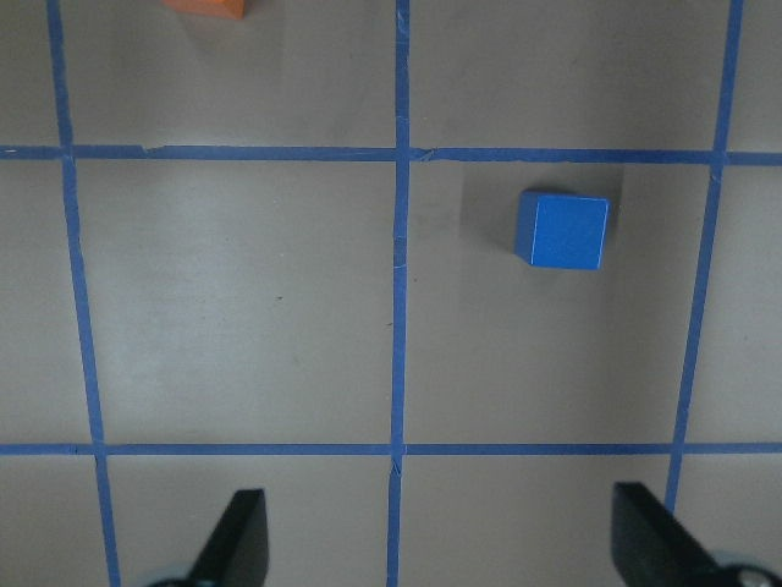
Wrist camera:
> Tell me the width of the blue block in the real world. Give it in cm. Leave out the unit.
6.5
